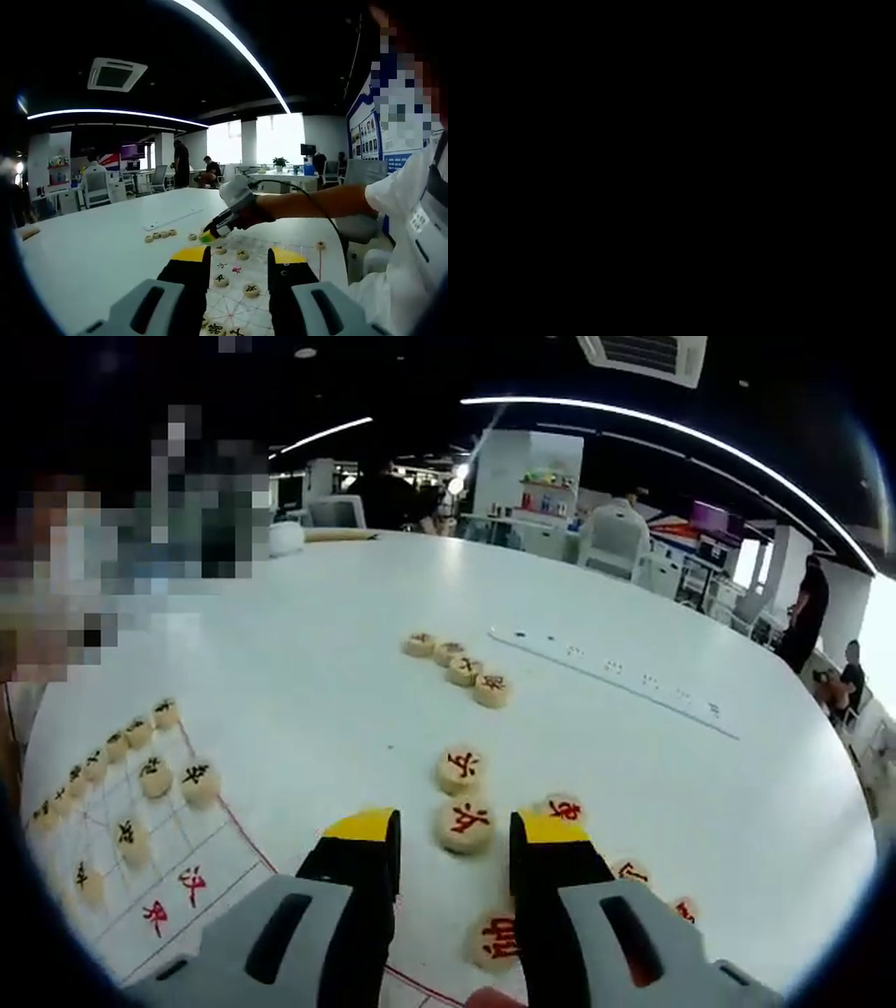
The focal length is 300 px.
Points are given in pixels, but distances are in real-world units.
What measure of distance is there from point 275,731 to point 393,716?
8.0 centimetres

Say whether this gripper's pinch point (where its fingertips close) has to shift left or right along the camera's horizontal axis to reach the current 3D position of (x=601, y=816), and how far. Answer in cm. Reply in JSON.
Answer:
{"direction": "right", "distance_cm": 6.9}

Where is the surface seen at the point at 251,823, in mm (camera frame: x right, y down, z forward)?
(-101, 75, 108)

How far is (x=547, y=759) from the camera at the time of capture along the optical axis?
167 millimetres

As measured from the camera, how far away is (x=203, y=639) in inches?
9.93

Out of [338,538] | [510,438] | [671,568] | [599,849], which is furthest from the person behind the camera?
[510,438]

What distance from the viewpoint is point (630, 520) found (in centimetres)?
172.3

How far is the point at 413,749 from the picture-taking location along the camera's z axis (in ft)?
0.548

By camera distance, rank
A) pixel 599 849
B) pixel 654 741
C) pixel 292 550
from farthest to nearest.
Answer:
pixel 292 550 → pixel 654 741 → pixel 599 849

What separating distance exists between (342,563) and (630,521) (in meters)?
2.171

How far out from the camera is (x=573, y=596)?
1.500 feet

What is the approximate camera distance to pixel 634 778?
15.4 cm

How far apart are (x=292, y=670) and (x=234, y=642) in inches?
4.28

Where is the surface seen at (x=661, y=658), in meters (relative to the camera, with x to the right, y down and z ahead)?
(0.260, -0.020, 0.304)

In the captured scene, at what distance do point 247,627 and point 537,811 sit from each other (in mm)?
345

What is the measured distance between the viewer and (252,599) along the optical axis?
359mm

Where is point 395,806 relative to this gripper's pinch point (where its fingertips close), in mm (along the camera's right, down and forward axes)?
(-40, 10, 6)

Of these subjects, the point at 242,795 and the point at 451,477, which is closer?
the point at 242,795

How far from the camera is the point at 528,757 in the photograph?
16.9cm

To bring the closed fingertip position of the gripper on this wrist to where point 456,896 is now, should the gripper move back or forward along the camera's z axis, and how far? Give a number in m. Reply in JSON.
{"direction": "back", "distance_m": 0.030}

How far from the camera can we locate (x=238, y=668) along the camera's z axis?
0.213 m

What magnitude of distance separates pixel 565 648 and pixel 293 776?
269 mm

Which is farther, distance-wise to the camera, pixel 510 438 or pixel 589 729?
pixel 510 438

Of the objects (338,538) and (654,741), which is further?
(338,538)

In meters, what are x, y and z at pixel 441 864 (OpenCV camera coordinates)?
(-0.005, 0.084, 0.110)

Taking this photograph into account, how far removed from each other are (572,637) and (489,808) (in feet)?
0.809

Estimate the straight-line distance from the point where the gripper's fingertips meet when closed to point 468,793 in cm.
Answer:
1.6
